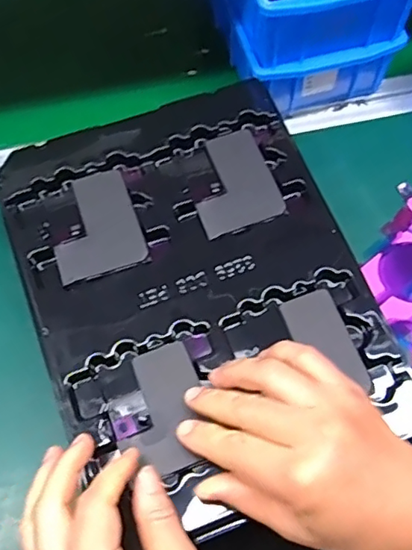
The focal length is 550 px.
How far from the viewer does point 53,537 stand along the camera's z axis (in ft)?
0.892

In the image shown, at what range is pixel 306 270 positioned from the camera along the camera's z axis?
367 millimetres

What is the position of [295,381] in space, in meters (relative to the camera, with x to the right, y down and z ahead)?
(0.047, 0.056, 0.285)

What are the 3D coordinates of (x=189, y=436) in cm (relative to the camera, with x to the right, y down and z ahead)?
(-0.9, 9.0, 30.1)

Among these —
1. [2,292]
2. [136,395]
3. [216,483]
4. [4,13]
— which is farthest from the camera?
[4,13]

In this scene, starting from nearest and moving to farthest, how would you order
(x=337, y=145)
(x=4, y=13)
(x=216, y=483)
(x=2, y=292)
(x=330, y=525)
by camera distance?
1. (x=330, y=525)
2. (x=216, y=483)
3. (x=2, y=292)
4. (x=337, y=145)
5. (x=4, y=13)

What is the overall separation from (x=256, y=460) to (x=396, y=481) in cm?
7.1

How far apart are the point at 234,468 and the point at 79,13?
54.1cm

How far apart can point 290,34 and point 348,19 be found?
0.147 ft

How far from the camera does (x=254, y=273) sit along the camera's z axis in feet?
1.208

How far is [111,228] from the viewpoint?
390 millimetres

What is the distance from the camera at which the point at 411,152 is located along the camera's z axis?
499 millimetres

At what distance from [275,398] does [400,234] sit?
0.229m

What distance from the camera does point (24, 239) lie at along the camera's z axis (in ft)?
1.255

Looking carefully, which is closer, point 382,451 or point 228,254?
point 382,451

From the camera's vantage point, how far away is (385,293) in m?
0.425

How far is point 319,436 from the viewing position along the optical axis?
25.7cm

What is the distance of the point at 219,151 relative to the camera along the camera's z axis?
1.363 ft

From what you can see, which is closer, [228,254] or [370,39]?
[228,254]

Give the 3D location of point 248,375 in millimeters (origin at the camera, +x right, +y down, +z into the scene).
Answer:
(23, 54, 294)

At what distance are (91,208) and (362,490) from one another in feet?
0.848

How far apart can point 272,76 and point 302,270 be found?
178 mm
